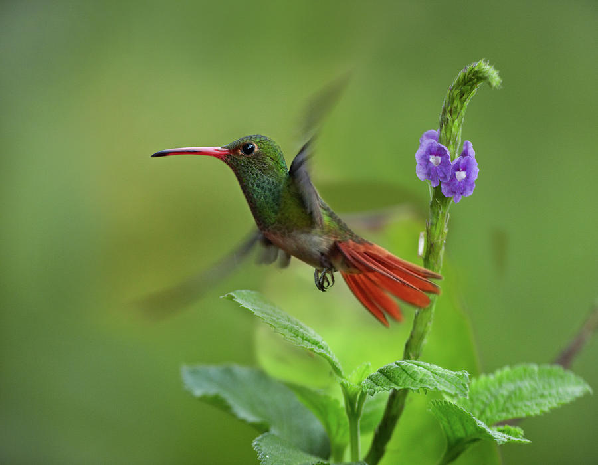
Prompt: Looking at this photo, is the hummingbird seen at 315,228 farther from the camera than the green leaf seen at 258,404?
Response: No

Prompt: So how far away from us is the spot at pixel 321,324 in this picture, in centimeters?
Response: Roughly 38.9 centimeters from the viewpoint.

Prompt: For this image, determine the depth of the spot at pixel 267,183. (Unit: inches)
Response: About 10.3 inches.

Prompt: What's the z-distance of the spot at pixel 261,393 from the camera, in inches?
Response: Roughly 13.1 inches from the viewpoint.

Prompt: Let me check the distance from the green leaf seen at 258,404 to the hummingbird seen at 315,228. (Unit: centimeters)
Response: It comes to 9.3 centimeters.

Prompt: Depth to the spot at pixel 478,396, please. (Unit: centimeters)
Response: It's about 30.7 centimeters away.

